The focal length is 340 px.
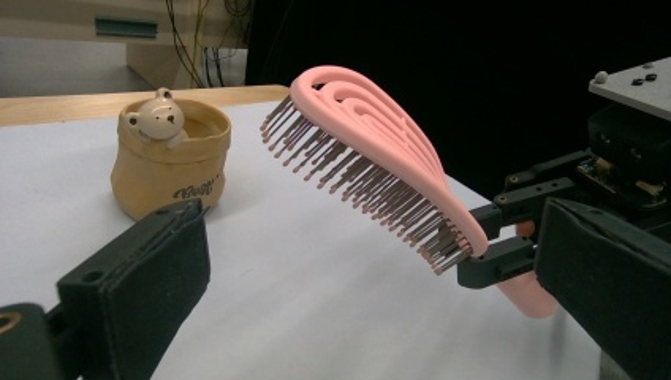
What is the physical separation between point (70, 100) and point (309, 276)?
0.37 meters

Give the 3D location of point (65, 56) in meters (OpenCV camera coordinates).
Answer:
(-1.368, -0.679, 1.724)

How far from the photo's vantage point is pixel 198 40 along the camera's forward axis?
152.4cm

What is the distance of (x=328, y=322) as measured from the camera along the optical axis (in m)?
0.25

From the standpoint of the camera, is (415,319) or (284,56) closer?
(415,319)

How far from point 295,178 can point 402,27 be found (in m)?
1.06

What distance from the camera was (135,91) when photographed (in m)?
1.68

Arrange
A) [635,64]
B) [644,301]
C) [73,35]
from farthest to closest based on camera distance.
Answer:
[73,35]
[635,64]
[644,301]

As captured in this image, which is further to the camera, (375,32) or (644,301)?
(375,32)

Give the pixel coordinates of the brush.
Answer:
(372, 159)

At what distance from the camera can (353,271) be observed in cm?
29.6

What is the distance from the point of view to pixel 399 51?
1.26m

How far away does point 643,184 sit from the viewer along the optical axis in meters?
0.18

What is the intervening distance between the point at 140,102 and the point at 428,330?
0.930 feet

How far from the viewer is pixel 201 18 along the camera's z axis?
4.844ft

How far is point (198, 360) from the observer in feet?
0.65

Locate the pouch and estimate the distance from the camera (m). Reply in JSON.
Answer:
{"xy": [168, 159], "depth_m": 0.236}

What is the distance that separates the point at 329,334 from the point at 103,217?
7.51 inches

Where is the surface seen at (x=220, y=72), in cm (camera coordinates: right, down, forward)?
(-57.8, -59.3, 171.7)
